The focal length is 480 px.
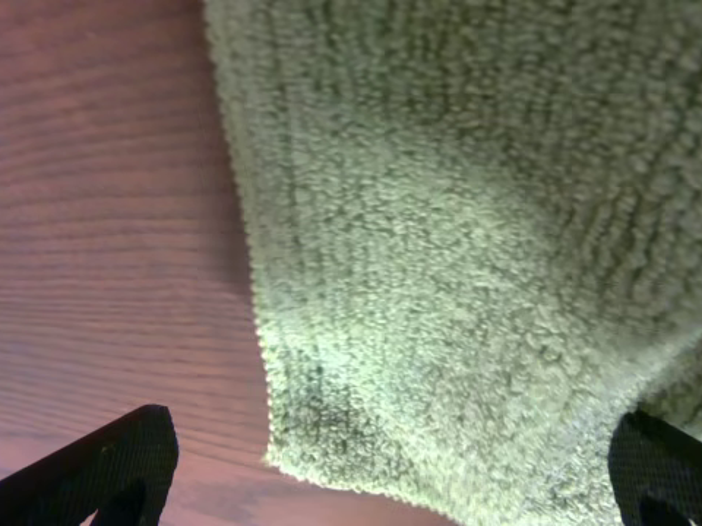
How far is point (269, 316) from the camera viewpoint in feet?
0.352

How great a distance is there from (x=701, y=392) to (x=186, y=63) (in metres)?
0.108

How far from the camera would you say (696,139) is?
0.189ft

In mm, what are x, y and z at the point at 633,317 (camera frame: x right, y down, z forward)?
(47, 9, 75)

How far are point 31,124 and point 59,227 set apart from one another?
2.8 cm

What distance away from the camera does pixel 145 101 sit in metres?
0.090

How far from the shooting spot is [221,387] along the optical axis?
0.143m

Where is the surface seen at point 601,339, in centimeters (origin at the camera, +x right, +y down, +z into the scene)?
(4.4, 1.3, 7.9)

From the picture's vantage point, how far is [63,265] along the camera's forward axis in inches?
5.29

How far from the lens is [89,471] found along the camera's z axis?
0.074 meters

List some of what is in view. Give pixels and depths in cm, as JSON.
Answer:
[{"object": "fuzzy cloth", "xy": [503, 219], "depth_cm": 7.5}]

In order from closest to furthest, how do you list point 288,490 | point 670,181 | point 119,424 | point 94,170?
point 670,181, point 119,424, point 94,170, point 288,490

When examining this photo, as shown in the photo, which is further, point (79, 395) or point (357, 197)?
point (79, 395)

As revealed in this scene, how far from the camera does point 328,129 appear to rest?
0.075 metres

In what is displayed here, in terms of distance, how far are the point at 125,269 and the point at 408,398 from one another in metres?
0.078

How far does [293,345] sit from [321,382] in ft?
0.040

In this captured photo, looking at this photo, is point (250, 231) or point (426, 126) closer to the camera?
point (426, 126)

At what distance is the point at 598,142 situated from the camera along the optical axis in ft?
0.204
